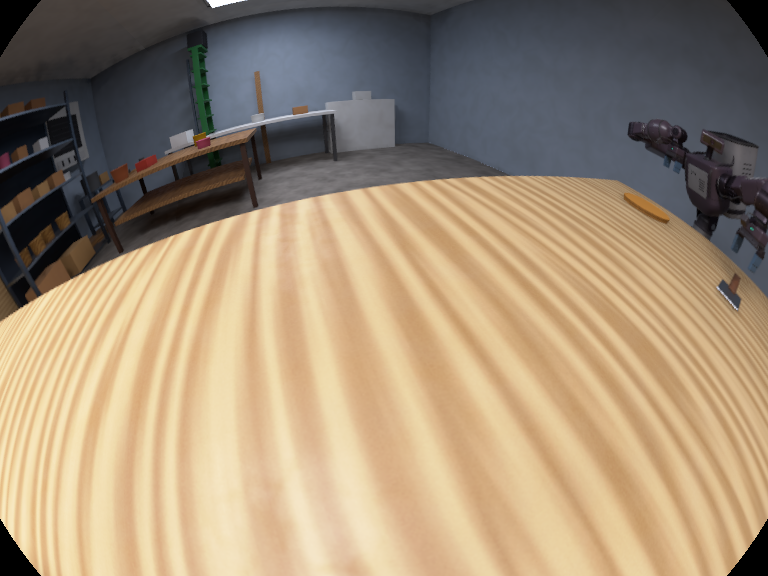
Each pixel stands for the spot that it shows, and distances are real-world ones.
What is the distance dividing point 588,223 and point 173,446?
0.730 m

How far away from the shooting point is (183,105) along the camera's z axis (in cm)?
323.5

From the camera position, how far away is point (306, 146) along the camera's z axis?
4802 millimetres

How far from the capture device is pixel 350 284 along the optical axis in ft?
0.992

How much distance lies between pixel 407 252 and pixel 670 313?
1.399 ft

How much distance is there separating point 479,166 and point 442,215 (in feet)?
14.205

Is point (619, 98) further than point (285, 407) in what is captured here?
Yes

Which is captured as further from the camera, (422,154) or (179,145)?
(422,154)

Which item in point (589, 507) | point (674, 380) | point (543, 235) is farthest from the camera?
point (543, 235)

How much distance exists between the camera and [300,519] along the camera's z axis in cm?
12.3

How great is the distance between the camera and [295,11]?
9.503ft

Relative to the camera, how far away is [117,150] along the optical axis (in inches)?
117.60

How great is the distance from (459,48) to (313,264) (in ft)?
18.402

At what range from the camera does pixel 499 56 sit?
283.1 centimetres

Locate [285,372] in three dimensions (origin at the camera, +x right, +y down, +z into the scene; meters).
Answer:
(-0.084, 0.072, 0.213)

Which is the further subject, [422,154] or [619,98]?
[422,154]

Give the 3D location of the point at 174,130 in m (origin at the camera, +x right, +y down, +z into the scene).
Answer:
(-4.017, -3.020, 3.441)

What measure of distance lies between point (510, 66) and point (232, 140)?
3946 millimetres

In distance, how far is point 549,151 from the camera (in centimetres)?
285.9

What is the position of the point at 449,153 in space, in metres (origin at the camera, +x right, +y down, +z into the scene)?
(1.280, -2.628, 4.726)

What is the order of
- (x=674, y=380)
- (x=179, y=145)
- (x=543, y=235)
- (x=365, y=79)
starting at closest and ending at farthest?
(x=674, y=380) < (x=543, y=235) < (x=179, y=145) < (x=365, y=79)

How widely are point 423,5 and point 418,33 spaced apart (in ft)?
2.581

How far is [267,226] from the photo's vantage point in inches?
16.76
